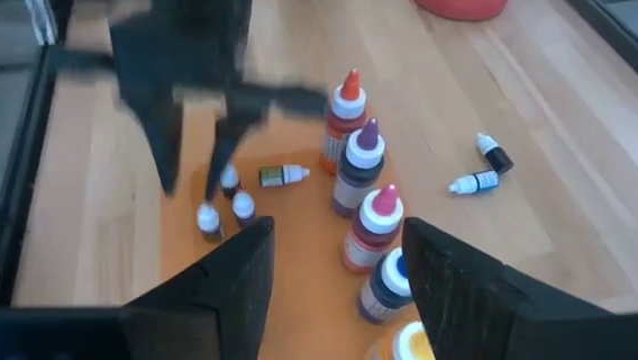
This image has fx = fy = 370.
Input: How much farther than the surface at (603, 158) is the surface at (626, 35) from the camera?
Output: 8.5 cm.
Input: Would you say the surface at (590, 79) or the surface at (617, 155) is farther from the camera?
Output: The surface at (590, 79).
Input: Of the surface at (181, 59) and the surface at (506, 216), which lies nearer to the camera?
Output: The surface at (181, 59).
Input: Could you estimate how far the surface at (114, 245) is from the camera?
Output: 31.9 cm.
